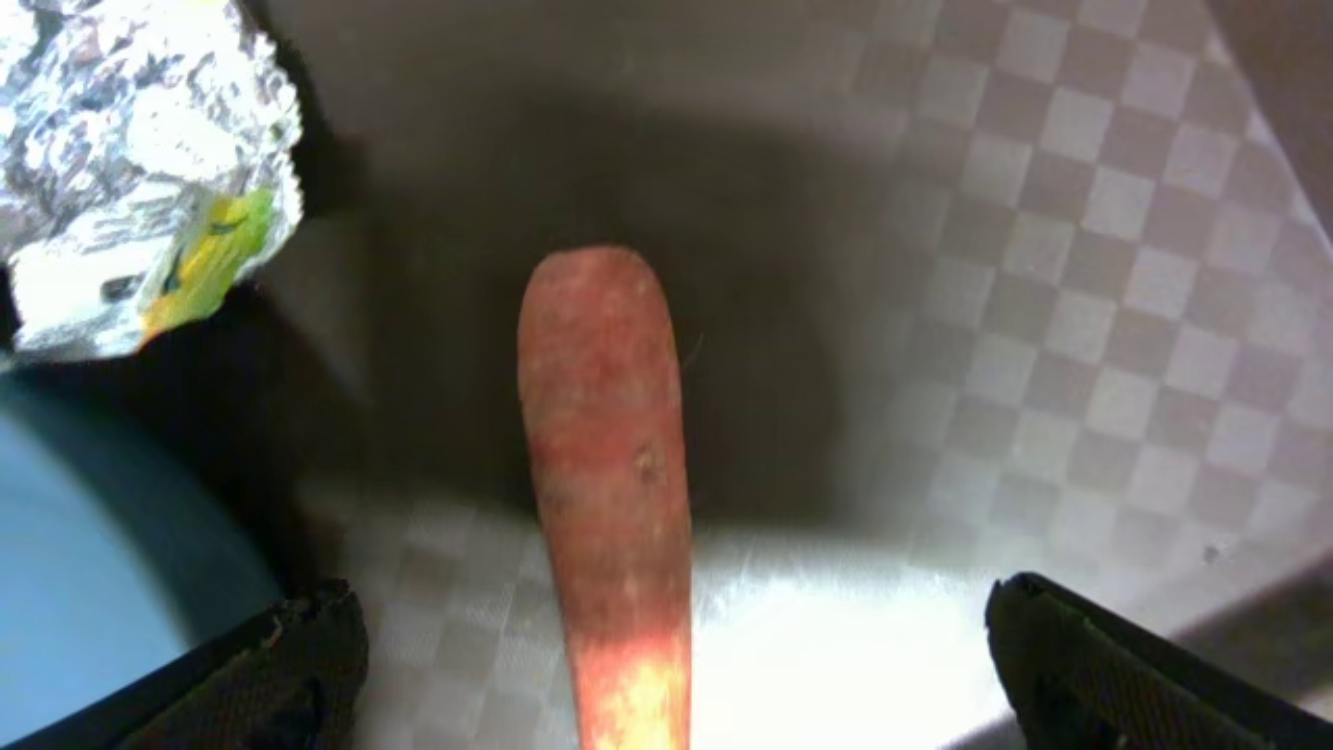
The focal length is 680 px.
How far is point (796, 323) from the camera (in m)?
0.137
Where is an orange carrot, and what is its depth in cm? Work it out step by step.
Pixel: (598, 376)
Edges: (541, 506), (686, 495)
Span in pixels = sqrt((686 - 541)**2 + (506 - 495)**2) = 145 px
Real span ~ 2.6 cm
Distance from the camera = focal length * real span / span in pixels = 680 * 2.6 / 145 = 12.2 cm
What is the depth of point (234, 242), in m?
0.119
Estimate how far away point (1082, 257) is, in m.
0.134
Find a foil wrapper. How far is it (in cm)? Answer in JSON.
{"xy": [151, 111], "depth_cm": 13.3}
